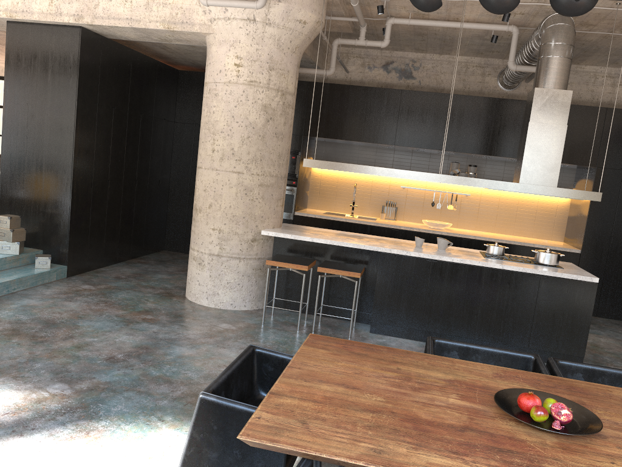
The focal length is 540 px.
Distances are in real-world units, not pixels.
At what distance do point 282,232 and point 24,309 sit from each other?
2.72 m

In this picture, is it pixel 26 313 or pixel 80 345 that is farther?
pixel 26 313

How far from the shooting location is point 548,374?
305cm

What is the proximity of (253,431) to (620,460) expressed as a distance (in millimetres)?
1399

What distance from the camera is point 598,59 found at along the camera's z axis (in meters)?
8.15

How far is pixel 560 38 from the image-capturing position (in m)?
5.50

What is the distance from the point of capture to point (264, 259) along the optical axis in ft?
20.4

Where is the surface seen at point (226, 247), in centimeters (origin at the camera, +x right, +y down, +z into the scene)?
(-94, 15, 604)

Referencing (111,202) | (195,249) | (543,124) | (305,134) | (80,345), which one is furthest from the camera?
(305,134)

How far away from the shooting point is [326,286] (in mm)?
6244

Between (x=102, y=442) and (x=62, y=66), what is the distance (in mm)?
4885

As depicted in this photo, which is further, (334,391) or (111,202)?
(111,202)

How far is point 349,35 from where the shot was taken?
8.44 meters

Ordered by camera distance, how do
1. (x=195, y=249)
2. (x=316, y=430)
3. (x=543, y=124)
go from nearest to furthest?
(x=316, y=430) → (x=543, y=124) → (x=195, y=249)

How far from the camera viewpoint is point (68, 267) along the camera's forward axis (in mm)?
6685

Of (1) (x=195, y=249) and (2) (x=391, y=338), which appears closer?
(2) (x=391, y=338)

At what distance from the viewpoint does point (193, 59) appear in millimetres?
8570

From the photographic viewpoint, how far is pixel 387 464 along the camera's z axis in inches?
72.1

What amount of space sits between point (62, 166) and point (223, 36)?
8.41 feet

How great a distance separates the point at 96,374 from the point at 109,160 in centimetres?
396

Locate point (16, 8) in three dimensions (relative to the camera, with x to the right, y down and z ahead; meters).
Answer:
(-3.44, -2.62, 6.29)

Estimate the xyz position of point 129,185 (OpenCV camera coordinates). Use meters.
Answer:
(-2.64, -0.70, 7.83)

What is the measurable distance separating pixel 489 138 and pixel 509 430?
6.50 m
